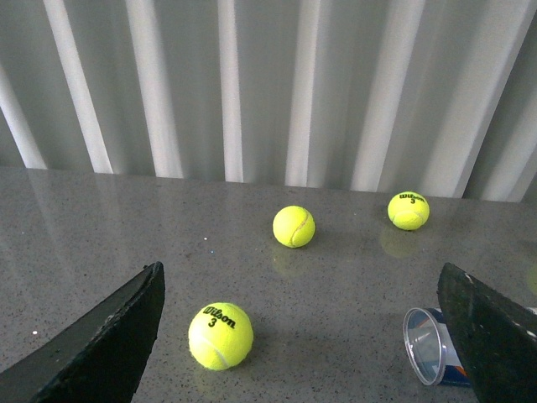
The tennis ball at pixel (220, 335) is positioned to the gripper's left.
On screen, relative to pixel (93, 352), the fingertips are higher.
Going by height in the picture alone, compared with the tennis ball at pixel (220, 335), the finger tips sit higher.
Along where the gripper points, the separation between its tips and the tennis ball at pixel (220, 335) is 14.5 centimeters.
